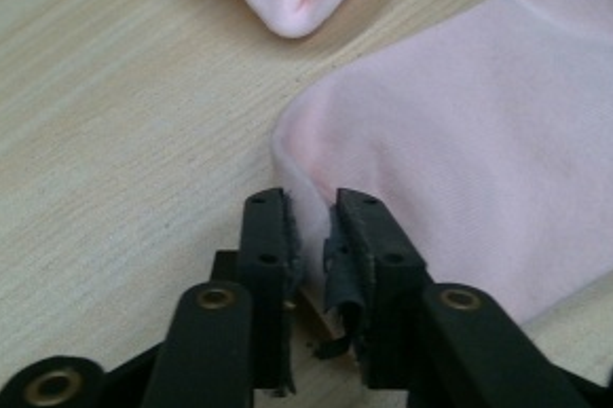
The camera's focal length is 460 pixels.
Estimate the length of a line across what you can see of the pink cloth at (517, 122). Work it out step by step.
Actual size ≈ 8.1 cm
Endpoints: (462, 15), (598, 276)
Size in pixels = √((598 - 462)² + (276 - 15)²) = 294 px
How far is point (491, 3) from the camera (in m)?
0.137
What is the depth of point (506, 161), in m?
0.101
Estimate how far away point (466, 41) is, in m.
0.132
